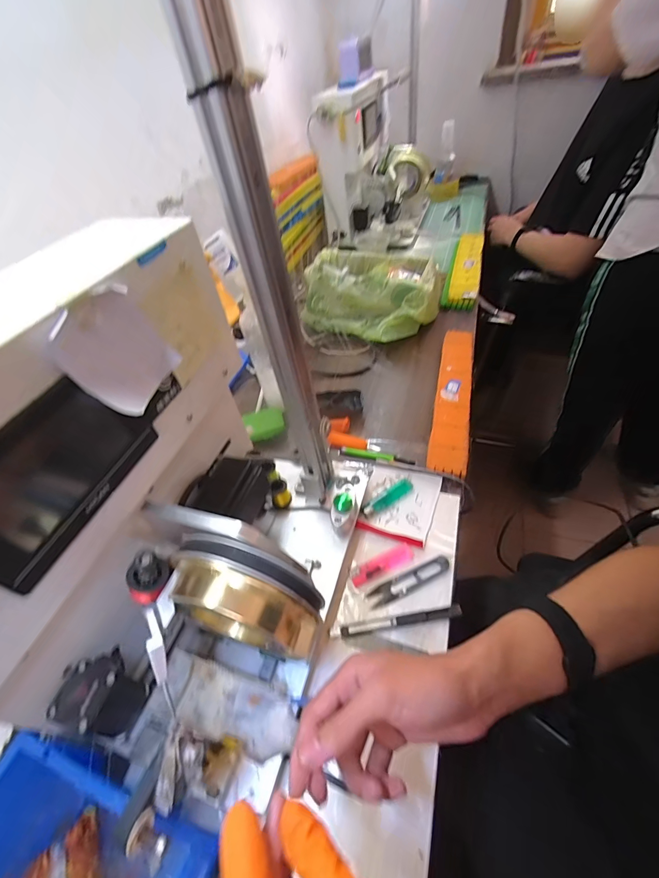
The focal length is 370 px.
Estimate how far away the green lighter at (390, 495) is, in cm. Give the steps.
Endpoints: (362, 515), (411, 482)
Actual size ≈ 8.0 cm
Size in the image = √((411 − 362)² + (515 − 482)²) = 59 px
Depth = focal length × actual size ÷ size in the image = 370 × 8.0 ÷ 59 = 50.2 cm
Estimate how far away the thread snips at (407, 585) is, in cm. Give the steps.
Endpoints: (369, 600), (449, 560)
Actual size ≈ 10.3 cm
Size in the image = √((449 − 369)² + (600 − 560)²) = 89 px
Depth = focal length × actual size ÷ size in the image = 370 × 10.3 ÷ 89 = 42.8 cm
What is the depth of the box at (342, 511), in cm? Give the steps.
Endpoints: (345, 485), (345, 537)
Actual size ≈ 6.5 cm
Size in the image = 537 − 485 = 52 px
Depth = focal length × actual size ÷ size in the image = 370 × 6.5 ÷ 52 = 46.2 cm
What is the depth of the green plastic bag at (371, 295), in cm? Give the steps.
Endpoints: (303, 291), (439, 306)
Actual size ≈ 29.1 cm
Size in the image = √((439 − 303)² + (306 − 291)²) = 137 px
Depth = focal length × actual size ÷ size in the image = 370 × 29.1 ÷ 137 = 78.6 cm
